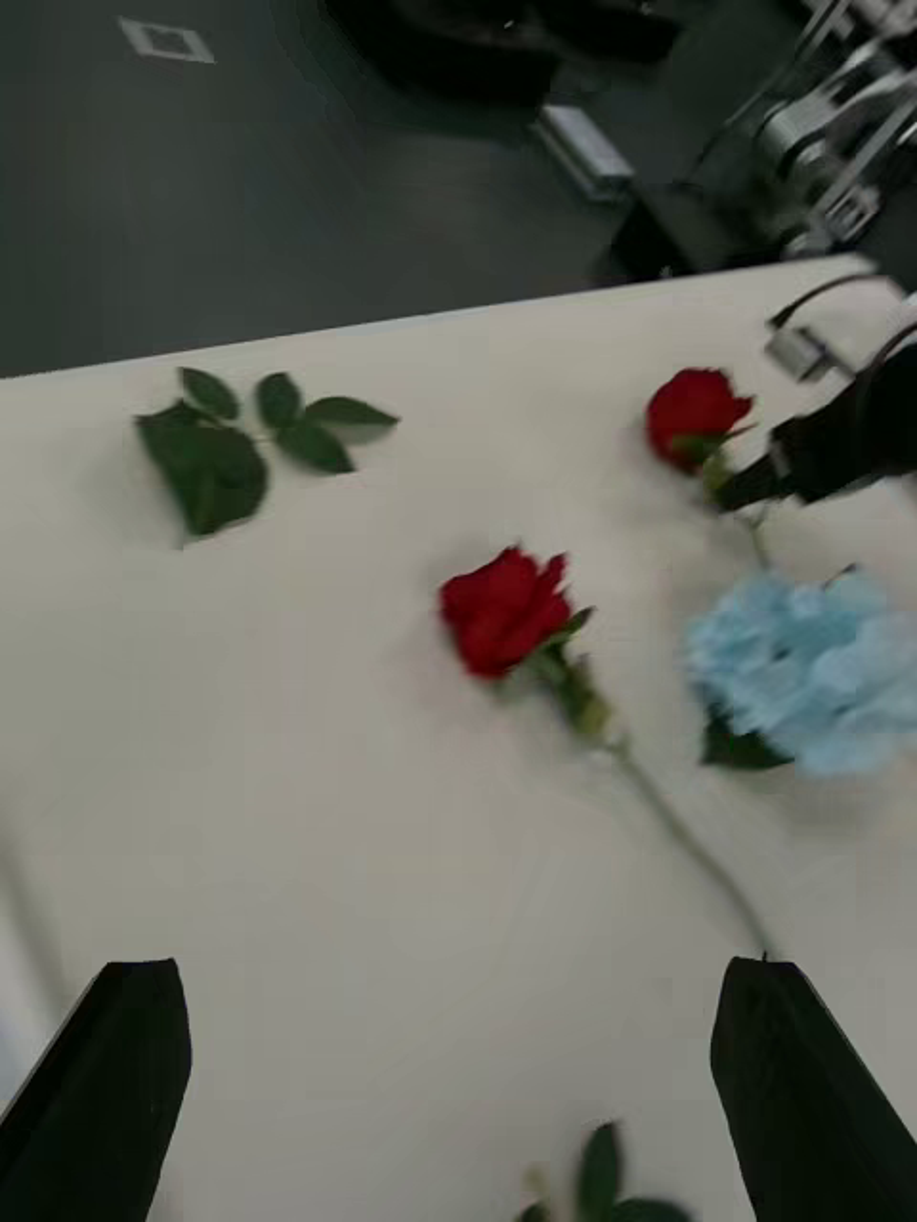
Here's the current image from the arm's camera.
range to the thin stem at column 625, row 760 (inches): 19
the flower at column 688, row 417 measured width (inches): 3
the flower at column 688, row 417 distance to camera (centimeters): 63
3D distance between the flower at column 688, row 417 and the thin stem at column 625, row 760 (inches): 12
